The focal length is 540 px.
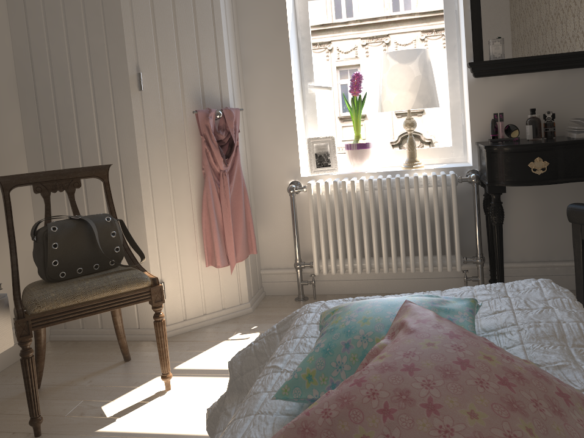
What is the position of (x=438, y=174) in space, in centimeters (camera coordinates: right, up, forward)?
(80, 25, 293)

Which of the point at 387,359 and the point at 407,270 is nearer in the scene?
the point at 387,359

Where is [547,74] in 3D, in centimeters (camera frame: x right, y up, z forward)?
(132, 75, 271)

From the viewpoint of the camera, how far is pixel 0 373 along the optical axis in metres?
2.51

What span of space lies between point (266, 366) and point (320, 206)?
179 cm

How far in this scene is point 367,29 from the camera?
3.10 meters

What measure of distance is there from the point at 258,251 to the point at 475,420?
8.46ft

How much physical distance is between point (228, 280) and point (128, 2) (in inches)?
58.4

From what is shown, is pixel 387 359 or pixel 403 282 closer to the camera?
pixel 387 359

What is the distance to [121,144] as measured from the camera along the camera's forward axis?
259 cm

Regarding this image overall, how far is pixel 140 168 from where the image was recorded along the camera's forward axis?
8.51 ft

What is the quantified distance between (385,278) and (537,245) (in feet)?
2.73

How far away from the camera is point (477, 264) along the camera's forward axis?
2.87 m

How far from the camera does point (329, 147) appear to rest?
123 inches

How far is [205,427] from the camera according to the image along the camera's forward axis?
1917mm

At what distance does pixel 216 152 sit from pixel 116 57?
2.15ft

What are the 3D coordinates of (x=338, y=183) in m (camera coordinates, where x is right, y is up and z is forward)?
(0.25, 0.19, 2.93)

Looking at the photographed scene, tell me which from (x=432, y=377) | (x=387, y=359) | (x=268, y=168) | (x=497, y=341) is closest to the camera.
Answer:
(x=432, y=377)

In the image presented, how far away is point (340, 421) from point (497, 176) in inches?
80.8

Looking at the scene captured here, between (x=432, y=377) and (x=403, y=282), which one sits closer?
(x=432, y=377)

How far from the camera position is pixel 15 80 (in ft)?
8.66

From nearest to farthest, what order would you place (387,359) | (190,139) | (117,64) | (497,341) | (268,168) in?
(387,359) < (497,341) < (117,64) < (190,139) < (268,168)

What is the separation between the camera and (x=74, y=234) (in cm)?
209
